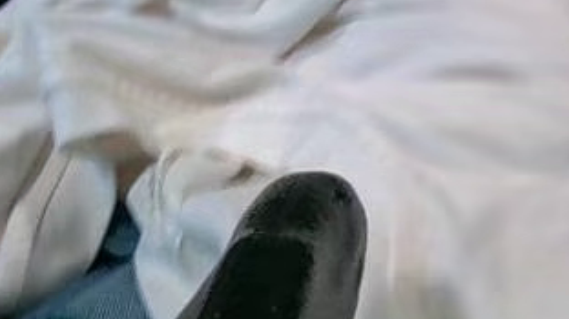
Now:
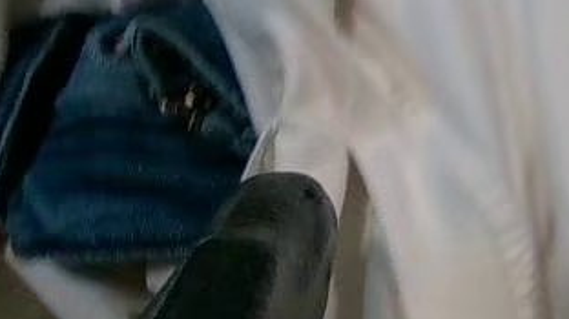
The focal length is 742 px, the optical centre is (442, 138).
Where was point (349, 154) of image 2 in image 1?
out of view
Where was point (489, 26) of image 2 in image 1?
out of view
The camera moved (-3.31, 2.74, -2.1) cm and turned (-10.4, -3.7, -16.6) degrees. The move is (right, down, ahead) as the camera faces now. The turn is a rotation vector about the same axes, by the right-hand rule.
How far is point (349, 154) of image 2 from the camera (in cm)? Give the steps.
Match in image 1: out of view, so can't triangulate
Depth by eye ≈ 14.6 cm
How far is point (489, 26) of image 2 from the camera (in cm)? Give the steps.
Match in image 1: out of view, so can't triangulate
Depth by eye ≈ 16.1 cm
